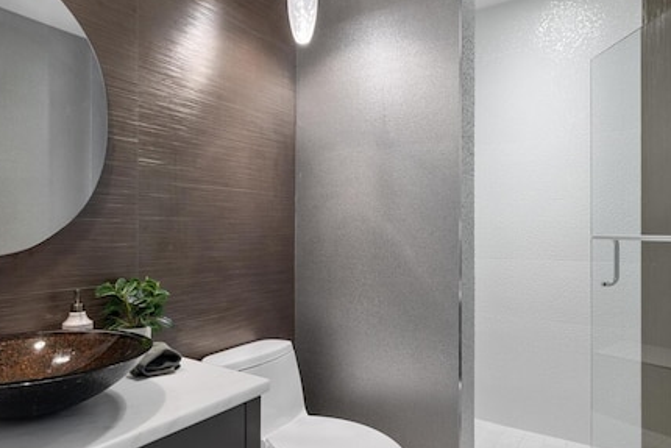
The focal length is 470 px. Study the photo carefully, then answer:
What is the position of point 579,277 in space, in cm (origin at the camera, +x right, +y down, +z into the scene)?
(125, 28, 252)

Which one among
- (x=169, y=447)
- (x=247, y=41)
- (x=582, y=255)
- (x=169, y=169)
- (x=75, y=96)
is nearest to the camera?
(x=169, y=447)

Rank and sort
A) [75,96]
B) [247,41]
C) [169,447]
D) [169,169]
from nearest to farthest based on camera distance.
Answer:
[169,447]
[75,96]
[169,169]
[247,41]

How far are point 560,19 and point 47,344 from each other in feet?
9.11

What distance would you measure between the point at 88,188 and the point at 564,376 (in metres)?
2.45

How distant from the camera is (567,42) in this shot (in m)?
2.59

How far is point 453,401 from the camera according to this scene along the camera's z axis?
179 centimetres

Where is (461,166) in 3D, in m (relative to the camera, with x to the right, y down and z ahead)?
(0.46, -0.21, 1.81)

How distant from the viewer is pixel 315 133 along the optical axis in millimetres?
2144

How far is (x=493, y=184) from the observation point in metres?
2.76

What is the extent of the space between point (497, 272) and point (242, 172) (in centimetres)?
162

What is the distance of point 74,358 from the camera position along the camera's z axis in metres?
1.03

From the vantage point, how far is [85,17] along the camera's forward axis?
1312mm

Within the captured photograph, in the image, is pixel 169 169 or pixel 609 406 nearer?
pixel 169 169

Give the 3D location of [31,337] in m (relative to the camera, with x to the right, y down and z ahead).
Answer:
(-0.71, 0.27, 1.04)

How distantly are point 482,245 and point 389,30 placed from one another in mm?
1384

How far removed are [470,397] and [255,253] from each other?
1022 millimetres

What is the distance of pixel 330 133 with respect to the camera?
2.11 meters

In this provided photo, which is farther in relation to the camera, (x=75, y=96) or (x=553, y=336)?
(x=553, y=336)

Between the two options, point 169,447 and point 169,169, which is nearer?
point 169,447

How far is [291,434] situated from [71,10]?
59.6 inches

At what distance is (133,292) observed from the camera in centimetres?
132

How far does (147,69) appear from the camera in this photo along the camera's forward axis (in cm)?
149
